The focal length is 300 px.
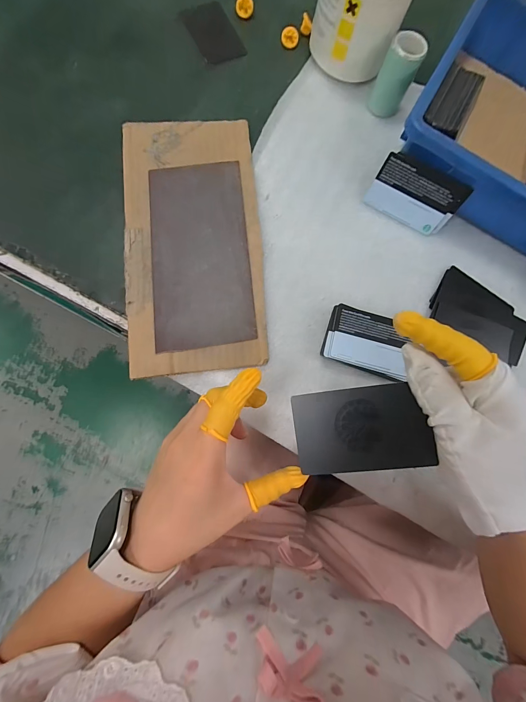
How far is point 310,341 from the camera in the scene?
303 millimetres

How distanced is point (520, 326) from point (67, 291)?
475 millimetres

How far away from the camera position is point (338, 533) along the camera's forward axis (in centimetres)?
43.0

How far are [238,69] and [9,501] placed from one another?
3.941ft

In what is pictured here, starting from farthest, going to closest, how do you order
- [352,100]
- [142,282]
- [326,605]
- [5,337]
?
[5,337] > [352,100] > [142,282] > [326,605]

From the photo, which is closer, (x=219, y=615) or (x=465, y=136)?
(x=219, y=615)

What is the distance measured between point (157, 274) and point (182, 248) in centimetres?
3.7

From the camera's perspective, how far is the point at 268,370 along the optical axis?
11.55 inches

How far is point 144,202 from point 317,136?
0.209 metres

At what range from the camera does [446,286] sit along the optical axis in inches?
12.69

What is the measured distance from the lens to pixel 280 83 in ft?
1.172

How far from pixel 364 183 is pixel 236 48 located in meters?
0.228

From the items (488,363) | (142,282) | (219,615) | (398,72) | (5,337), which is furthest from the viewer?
(5,337)

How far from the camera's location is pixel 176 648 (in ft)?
0.619

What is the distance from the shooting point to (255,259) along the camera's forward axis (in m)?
0.309

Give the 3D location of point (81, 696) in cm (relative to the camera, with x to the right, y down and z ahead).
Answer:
(-10.0, 19.1, 16.4)

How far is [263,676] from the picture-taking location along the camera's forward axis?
0.591ft

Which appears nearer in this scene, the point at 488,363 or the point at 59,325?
the point at 488,363

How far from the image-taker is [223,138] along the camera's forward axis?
326 millimetres

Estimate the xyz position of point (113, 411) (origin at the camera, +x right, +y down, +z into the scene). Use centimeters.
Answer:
(-50.4, 20.6, 99.9)

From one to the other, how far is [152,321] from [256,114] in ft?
0.890

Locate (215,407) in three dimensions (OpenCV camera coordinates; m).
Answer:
(-0.032, 0.038, 0.198)

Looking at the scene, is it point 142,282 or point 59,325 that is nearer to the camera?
point 142,282
